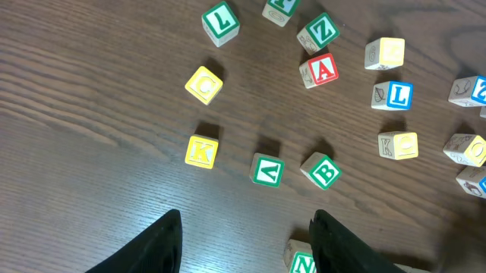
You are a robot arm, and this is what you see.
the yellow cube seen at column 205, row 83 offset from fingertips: Left 1.6 inches / up 0.3 inches / forward 7.3 inches.
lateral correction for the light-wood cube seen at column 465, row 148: Right.
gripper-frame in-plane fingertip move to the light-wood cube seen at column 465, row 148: Right 10.7 inches / down 2.9 inches.
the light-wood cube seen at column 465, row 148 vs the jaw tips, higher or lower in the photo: Higher.
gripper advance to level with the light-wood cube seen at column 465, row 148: 7.6 inches.
